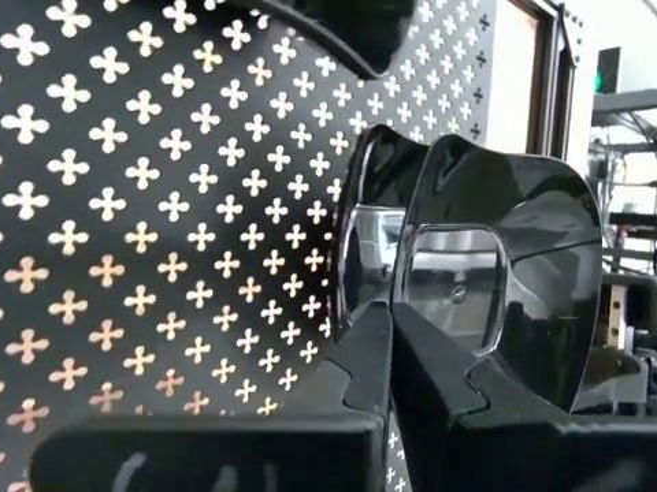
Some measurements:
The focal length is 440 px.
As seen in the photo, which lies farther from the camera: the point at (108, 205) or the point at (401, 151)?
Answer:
point at (401, 151)
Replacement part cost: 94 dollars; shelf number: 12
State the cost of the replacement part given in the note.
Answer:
The replacement part costs 94 dollars.
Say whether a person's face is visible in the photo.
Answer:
No, there isn't one.
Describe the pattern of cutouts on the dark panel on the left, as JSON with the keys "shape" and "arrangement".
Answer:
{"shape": "cross", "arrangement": "repeating rows"}
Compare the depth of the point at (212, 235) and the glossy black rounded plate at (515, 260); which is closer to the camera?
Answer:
point at (212, 235)
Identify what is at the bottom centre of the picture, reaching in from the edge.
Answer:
It is a pair of black gripper fingers.
